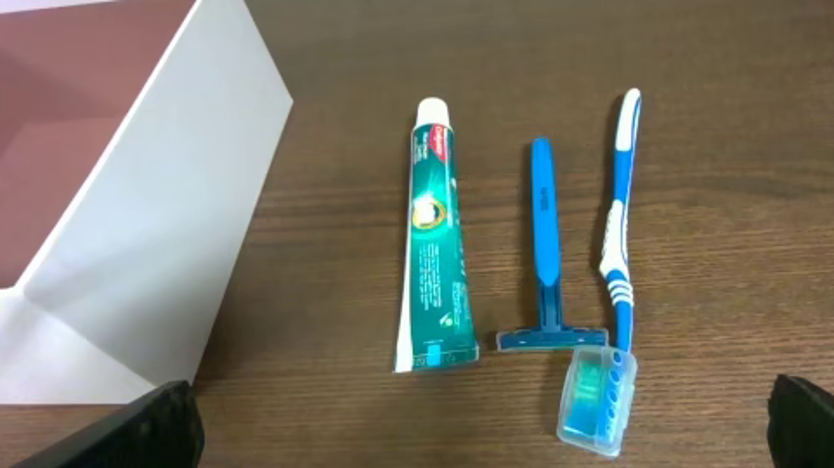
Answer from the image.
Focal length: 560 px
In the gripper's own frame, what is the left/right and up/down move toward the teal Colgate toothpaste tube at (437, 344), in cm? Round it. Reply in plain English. It's 1 centimetre left and 7 centimetres down in the gripper's frame.
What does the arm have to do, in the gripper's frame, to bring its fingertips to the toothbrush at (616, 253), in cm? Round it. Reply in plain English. In the gripper's frame, the offset from the fingertips to the toothbrush at (616, 253) is 6 centimetres right, 5 centimetres down and 14 centimetres forward.
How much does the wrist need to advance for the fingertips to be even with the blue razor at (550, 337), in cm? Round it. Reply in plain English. It's 11 centimetres.
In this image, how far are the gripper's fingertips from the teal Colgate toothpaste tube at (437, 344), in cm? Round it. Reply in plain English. Something like 13 centimetres.
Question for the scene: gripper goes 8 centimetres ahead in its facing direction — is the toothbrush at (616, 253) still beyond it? Yep.
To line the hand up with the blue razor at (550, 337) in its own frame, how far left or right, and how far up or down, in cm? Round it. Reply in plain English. Aligning the claw with the blue razor at (550, 337) in the tool frame takes 3 centimetres right and 7 centimetres down.
